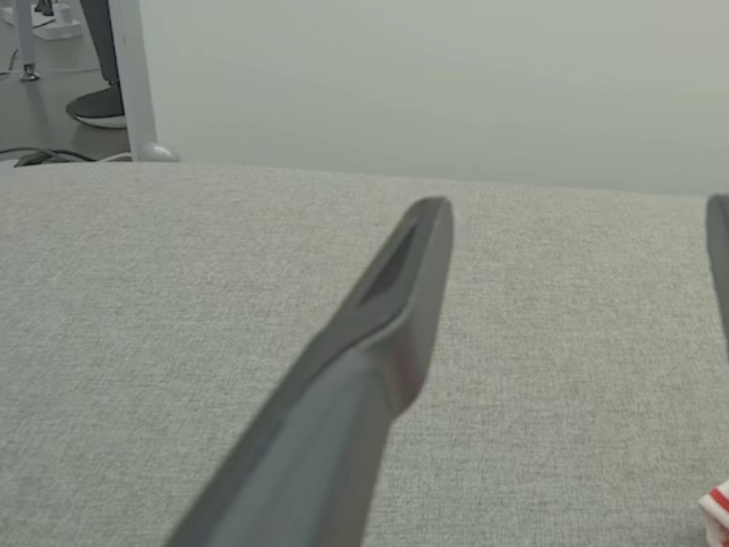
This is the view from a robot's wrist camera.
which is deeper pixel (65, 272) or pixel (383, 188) Pixel (383, 188), by depth.
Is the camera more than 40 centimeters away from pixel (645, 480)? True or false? false
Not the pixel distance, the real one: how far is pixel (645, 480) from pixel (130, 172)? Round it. 40 centimeters or so.
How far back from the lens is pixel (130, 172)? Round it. Somewhere near 50 centimeters.
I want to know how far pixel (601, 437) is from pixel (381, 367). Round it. It's about 22 centimeters.
